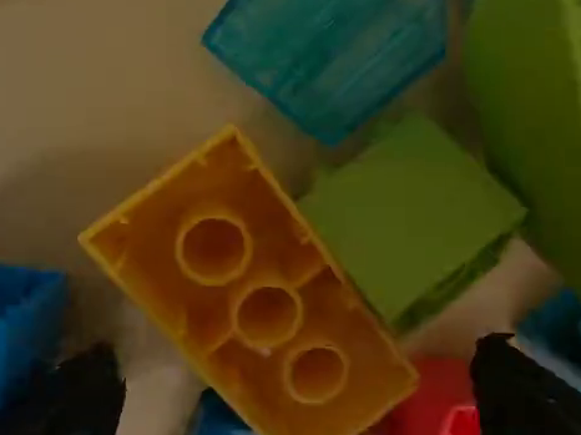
For the fingertips to be even with the green block located at 417,218, the arm must advance 1.1 cm.
From the end effector fingertips to the upturned yellow block located at 242,317 it is 1.5 cm.
In the tool frame, the up-or-down offset from the tool line to the green block located at 417,218 is 2.7 cm up.
Relative to my fingers, the green block located at 417,218 is on my right.
